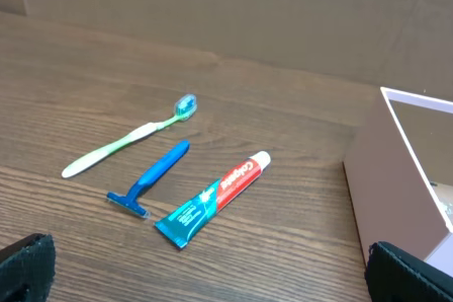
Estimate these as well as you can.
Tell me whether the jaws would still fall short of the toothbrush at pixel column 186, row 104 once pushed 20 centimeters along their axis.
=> Yes
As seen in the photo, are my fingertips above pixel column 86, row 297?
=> Yes
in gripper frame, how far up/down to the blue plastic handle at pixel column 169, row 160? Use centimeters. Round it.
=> Down by 10 centimeters
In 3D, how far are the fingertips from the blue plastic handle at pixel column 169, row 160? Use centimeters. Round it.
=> 24 centimeters
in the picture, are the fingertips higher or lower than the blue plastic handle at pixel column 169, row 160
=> Lower
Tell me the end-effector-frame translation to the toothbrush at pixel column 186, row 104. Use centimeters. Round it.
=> Left by 3 centimeters, down by 7 centimeters, forward by 32 centimeters
